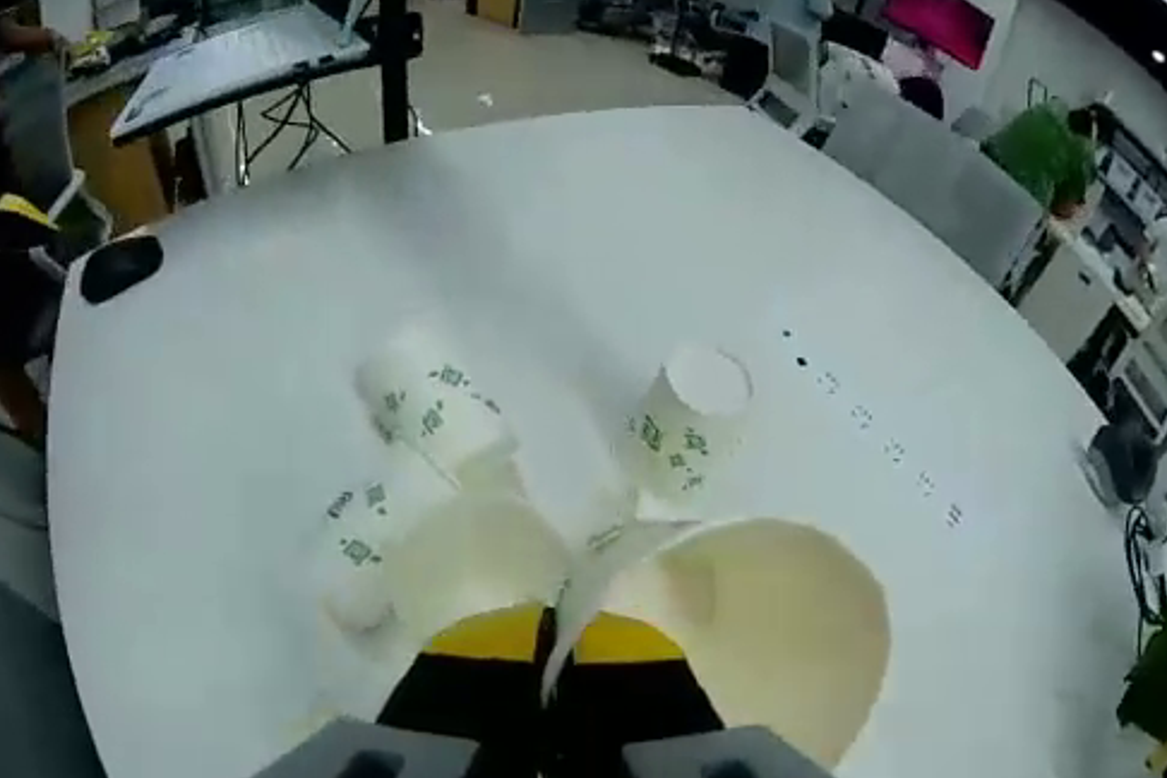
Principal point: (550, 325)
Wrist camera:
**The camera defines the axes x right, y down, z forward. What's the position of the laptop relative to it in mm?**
[-265, -341, 423]

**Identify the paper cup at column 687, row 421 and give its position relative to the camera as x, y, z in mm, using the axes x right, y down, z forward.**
[74, 35, 259]

